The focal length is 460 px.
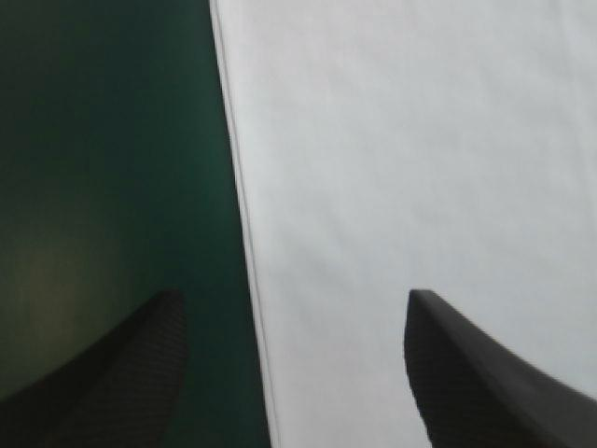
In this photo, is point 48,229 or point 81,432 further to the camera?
point 48,229

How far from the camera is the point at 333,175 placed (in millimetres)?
208

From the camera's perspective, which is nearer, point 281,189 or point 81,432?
point 81,432

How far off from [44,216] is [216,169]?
0.073 metres

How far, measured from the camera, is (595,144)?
222mm

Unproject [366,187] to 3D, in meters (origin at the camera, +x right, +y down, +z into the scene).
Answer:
(0.032, -0.006, 0.210)

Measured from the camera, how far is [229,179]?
0.202m

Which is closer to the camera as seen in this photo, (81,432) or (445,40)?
(81,432)

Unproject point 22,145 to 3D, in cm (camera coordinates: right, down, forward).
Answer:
(-11.2, -2.3, 19.3)

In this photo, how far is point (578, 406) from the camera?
0.068 metres

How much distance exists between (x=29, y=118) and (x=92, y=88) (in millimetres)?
28

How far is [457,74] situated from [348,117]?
2.22 inches

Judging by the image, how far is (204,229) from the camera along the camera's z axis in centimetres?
20.0

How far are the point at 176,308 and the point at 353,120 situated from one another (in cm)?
13.0

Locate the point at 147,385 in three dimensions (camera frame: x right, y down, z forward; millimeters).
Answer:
(-29, 37, 93)

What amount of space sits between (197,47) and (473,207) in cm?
14.5

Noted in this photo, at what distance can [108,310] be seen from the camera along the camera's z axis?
7.60 inches

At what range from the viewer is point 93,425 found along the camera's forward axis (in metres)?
0.069

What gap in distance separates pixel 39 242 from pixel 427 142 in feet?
0.571

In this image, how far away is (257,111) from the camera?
8.00 inches

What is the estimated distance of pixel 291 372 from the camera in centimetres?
20.3
